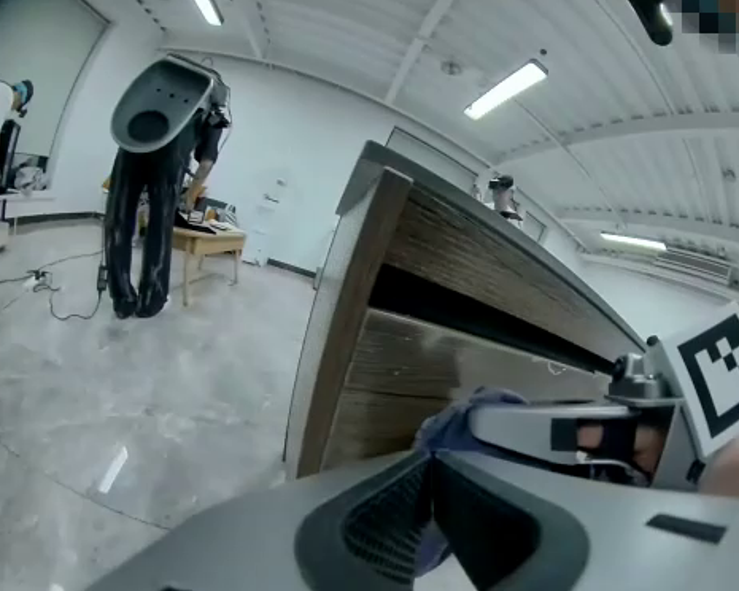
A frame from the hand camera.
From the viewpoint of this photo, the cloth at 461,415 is 14.8 cm away.
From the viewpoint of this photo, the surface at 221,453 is 61.8 cm away.
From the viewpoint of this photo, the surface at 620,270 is 319.0 cm away.
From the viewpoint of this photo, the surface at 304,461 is 17.4 cm away.
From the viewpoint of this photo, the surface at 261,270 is 311.5 cm away.
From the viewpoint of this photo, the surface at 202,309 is 154.9 cm away.
